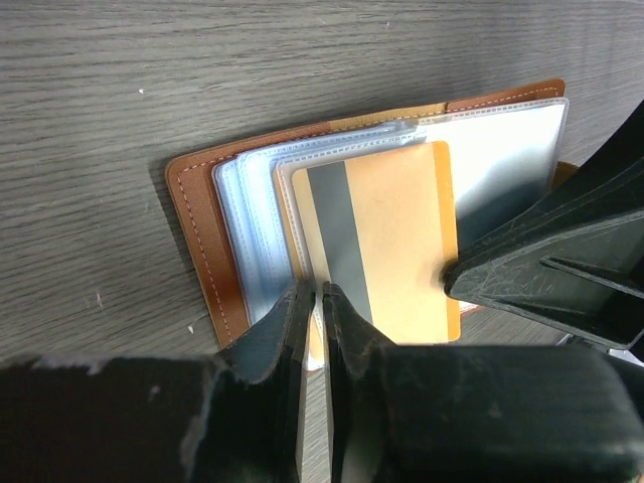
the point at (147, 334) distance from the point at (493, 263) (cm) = 12.1
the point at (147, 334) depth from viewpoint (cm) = 12.8
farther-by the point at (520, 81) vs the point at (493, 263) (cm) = 9.7
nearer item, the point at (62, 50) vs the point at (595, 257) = point at (62, 50)
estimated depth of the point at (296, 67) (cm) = 14.2
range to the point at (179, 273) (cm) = 13.1
